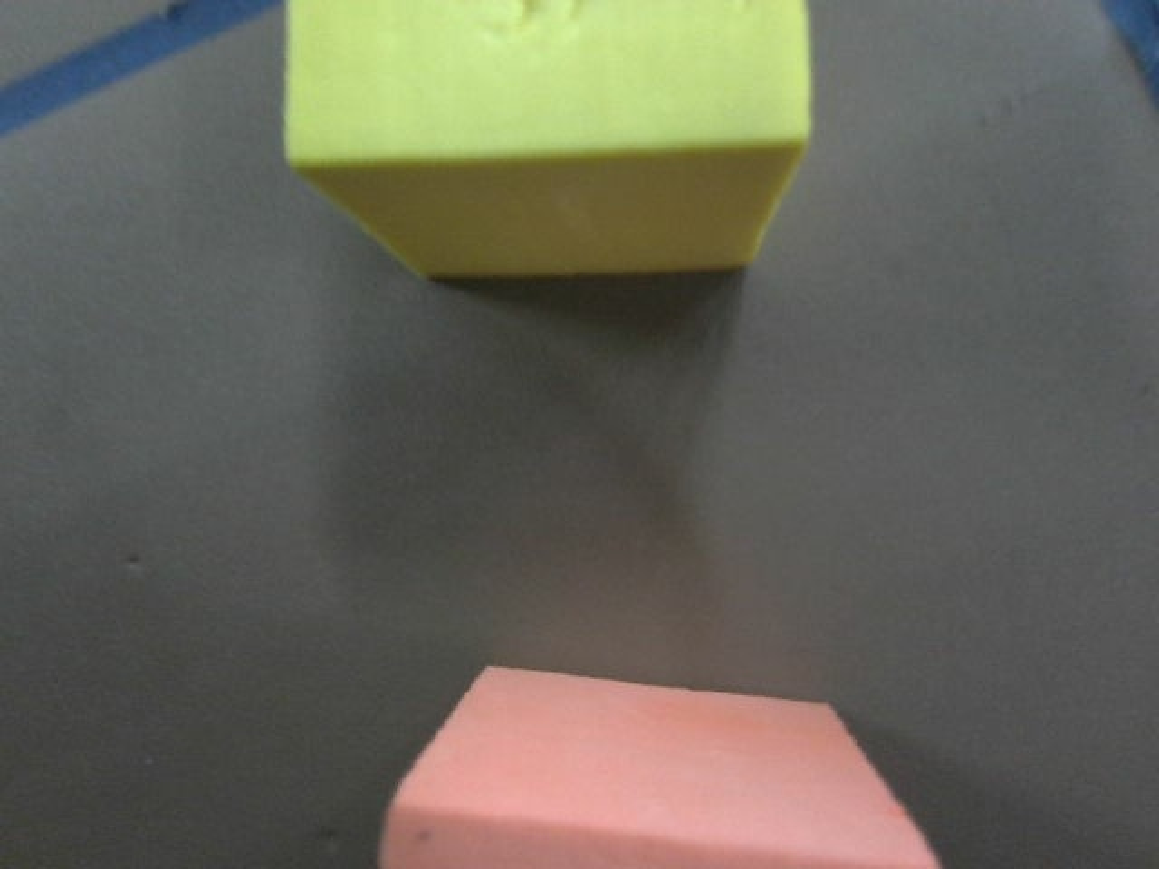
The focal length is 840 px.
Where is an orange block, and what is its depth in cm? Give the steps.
Location: (652, 777)
Opposite edges: (411, 768), (875, 768)
Size in pixels = 875 − 411 = 464 px
Actual size ≈ 6.4 cm
Depth = focal length × actual size / size in pixels = 840 × 6.4 / 464 = 11.6 cm
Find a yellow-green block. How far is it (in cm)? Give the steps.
Location: (544, 127)
Opposite edges: (285, 139), (808, 139)
Size in pixels = 808 − 285 = 523 px
Actual size ≈ 6.2 cm
Depth = focal length × actual size / size in pixels = 840 × 6.2 / 523 = 10.0 cm
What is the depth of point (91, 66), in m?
0.17
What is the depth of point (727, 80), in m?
0.10
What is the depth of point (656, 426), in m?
0.15
